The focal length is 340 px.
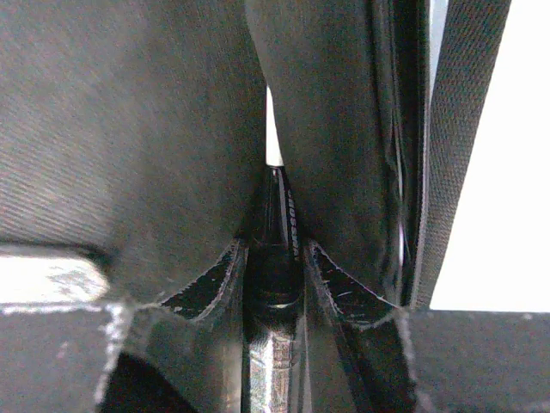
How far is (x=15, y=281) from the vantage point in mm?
99

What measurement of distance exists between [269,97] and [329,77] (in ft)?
0.080

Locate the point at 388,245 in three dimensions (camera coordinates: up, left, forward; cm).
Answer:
(-1.8, -5.1, 15.7)

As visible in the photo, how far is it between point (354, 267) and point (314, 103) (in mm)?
75

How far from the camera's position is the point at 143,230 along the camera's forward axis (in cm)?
13.3

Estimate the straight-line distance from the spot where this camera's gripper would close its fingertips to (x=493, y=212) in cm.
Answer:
9.9

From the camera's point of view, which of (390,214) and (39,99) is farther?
(390,214)

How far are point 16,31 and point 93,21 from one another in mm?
21

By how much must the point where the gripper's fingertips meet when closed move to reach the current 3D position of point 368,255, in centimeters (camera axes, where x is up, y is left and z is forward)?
(-0.6, -4.3, 0.7)

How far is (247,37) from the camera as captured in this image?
11.9 centimetres

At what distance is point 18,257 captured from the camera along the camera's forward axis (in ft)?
0.322

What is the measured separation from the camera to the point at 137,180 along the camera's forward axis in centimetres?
12.8

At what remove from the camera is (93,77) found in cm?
11.1

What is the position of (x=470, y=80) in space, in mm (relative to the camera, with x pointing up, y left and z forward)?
(50, -76, 132)

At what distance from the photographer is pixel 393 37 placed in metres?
0.125

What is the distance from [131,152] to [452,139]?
0.128 meters

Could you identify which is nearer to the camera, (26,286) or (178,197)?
(26,286)

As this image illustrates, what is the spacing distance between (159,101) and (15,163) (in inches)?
1.96

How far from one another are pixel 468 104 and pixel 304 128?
0.220ft

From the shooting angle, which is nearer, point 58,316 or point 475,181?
point 58,316

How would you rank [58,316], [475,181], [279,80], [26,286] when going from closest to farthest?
[58,316]
[26,286]
[279,80]
[475,181]

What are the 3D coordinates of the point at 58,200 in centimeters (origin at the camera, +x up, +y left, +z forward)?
(0.2, 7.1, 10.9)

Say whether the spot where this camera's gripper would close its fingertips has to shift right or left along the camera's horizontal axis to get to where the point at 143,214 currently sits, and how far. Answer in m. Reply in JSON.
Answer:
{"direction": "left", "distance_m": 0.052}

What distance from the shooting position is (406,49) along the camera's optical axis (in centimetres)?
12.6

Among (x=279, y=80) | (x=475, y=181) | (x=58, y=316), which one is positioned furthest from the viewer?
(x=475, y=181)

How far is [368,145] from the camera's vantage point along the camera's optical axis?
5.52 inches
